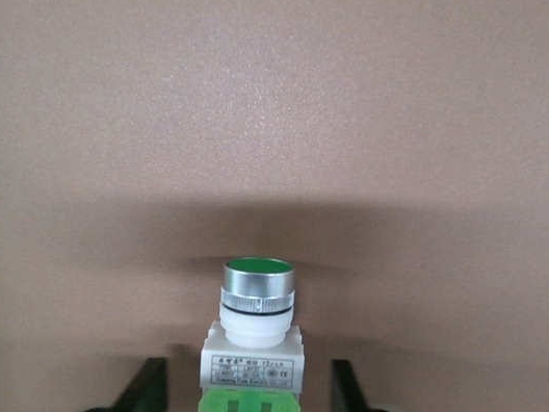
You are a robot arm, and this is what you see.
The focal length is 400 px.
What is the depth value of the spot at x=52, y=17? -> 15.4 cm
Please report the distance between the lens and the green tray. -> not found
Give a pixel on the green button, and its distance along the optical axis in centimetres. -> x=250, y=371, 14.5 cm
